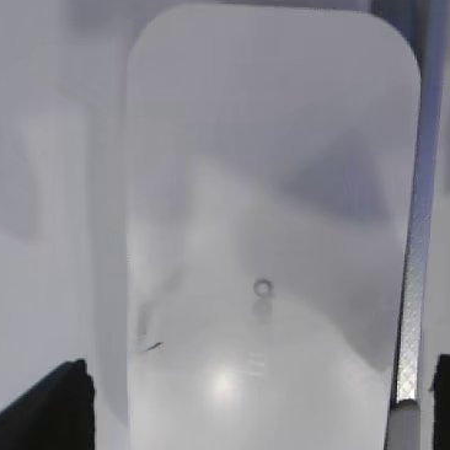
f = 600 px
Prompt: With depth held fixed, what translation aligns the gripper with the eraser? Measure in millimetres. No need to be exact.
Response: 3 mm to the right, 20 mm up.

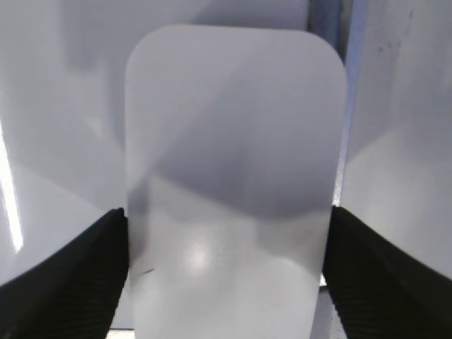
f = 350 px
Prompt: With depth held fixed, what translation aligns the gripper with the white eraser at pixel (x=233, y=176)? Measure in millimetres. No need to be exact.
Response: 2 mm to the right, 27 mm up.

